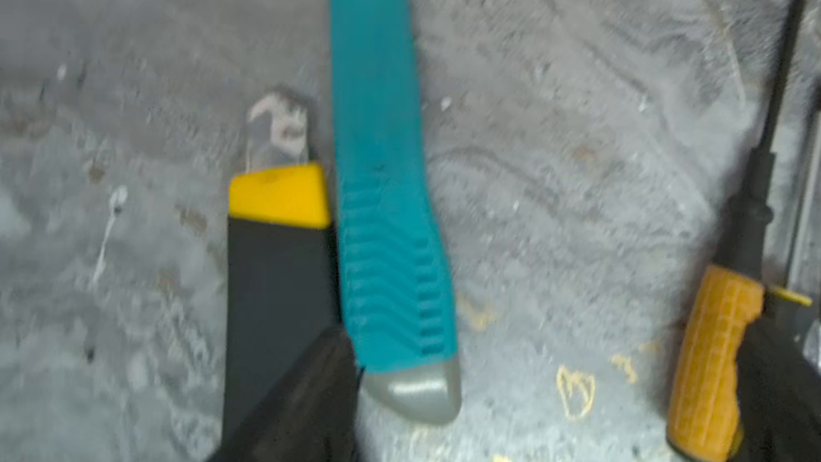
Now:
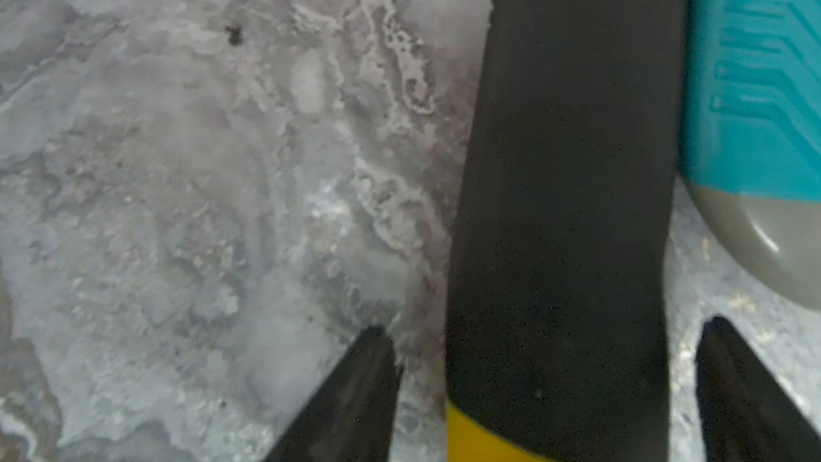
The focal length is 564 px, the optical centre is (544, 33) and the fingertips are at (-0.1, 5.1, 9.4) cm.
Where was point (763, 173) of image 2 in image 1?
[385, 359]
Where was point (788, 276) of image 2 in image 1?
[417, 412]
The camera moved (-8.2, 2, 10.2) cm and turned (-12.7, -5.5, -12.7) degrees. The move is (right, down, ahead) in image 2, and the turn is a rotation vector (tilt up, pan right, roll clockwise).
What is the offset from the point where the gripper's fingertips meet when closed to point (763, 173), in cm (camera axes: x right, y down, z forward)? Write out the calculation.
In image 1: (385, 359)
Lens distortion: small
Corrected for the turn = (385, 359) rotated by (12.7, 5.5, 12.7) degrees = (406, 173)
Disparity in x = 406 - 763 = -357 px
Pixels from centre = 406 - 544 = -138 px
Depth = (focal length · move right - pixels from centre · move ahead) / disparity = (564 · (-8.2) - (-138) · 10.2) / (-357) = (-4624.8 - (-1407.6)) / (-357) = -3217.2 / (-357) = 9.0 cm
Right of the camera = (x - centre x) · depth / focal length = (763 - 544) · 9.0 / 564 = 3.5 cm
Down from the camera = (y - centre y) · depth / focal length = (173 - 33) · 9.0 / 564 = 2.2 cm
Offset = (right, down, depth) - fingertips = (3.5, 2.2, 9.0) - (-0.1, 5.1, 9.4) = (3.6, -2.9, -0.4) cm
Would the fingertips close on that exact spot? no
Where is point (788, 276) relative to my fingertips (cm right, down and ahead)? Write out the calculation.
In image 1: (417, 412)
Lens distortion: small
Corrected for the turn = (417, 412) rotated by (12.7, 5.5, 12.7) degrees = (426, 221)
Disparity in x = 426 - 788 = -362 px
Pixels from centre = 426 - 544 = -118 px
Depth = (focal length · move right - pixels from centre · move ahead) / disparity = (564 · (-8.2) - (-118) · 10.2) / (-362) = (-4624.8 - (-1203.6)) / (-362) = -3421.2 / (-362) = 9.5 cm
Right of the camera ≈ 4.1 cm
Down from the camera ≈ 3.8 cm
Offset = (right, down, depth) - fingertips = (4.1, 3.8, 9.5) - (-0.1, 5.1, 9.4) = (4.2, -1.3, 0.1) cm
Would the fingertips close on that exact spot? maybe
